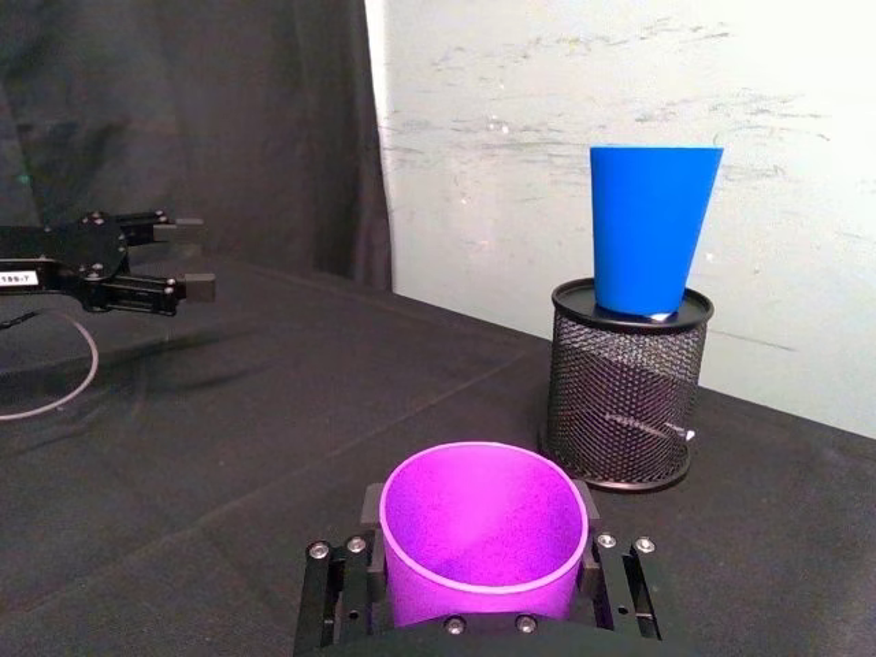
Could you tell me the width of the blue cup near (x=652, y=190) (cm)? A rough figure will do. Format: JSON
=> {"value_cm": 5}
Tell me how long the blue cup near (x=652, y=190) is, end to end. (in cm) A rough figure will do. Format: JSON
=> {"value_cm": 8}
